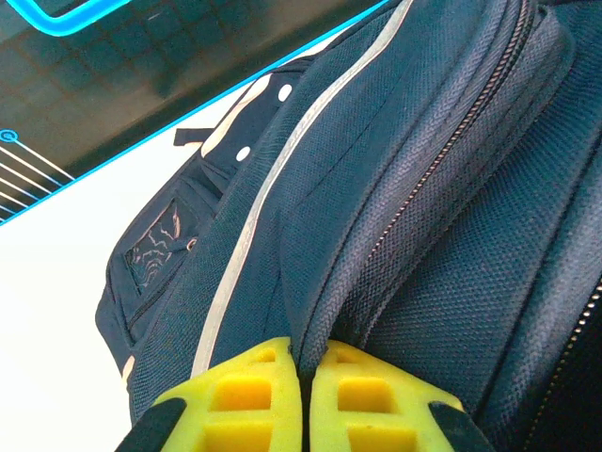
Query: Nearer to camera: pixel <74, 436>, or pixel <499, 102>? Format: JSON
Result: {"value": "pixel <499, 102>"}
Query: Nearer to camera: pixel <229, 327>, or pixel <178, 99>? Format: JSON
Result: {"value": "pixel <229, 327>"}
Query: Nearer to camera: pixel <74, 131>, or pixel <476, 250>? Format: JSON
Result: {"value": "pixel <476, 250>"}
